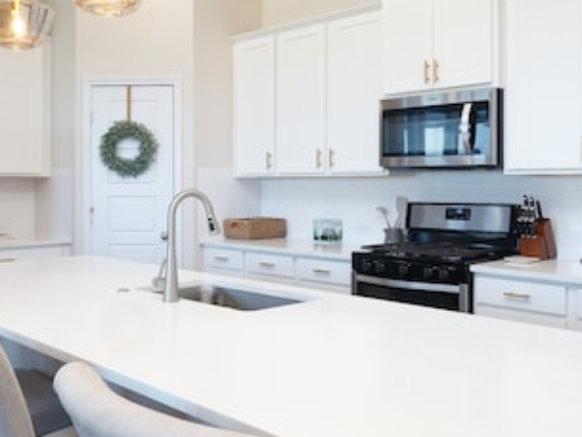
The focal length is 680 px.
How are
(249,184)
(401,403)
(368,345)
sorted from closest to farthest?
(401,403) → (368,345) → (249,184)

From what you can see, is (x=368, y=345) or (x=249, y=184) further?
(x=249, y=184)

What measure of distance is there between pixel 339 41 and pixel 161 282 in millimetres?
2485

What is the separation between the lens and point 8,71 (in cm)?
503

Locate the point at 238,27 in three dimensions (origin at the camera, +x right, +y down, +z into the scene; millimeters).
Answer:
(-416, -1497, 5268)

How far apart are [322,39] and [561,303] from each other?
2.36m

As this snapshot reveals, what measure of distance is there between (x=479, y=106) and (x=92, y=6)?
2.07 metres

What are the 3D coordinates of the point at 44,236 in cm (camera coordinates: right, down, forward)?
(-195, 14, 535)

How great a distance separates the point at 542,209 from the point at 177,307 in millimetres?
2403

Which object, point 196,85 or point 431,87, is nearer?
point 431,87

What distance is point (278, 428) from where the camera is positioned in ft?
3.78

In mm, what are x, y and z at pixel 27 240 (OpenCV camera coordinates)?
(-1974, 162, 5062)

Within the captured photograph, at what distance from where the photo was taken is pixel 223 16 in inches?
204

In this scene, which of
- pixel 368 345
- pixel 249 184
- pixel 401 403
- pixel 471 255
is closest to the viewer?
pixel 401 403

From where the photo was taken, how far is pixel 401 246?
404 cm

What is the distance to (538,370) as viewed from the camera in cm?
149

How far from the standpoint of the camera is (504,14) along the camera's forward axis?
3.57 meters

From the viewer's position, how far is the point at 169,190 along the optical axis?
16.7ft

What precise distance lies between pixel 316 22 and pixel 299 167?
100cm

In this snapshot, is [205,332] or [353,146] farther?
[353,146]

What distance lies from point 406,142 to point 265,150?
132 centimetres

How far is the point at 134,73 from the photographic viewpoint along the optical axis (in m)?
5.04

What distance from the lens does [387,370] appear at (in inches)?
58.5
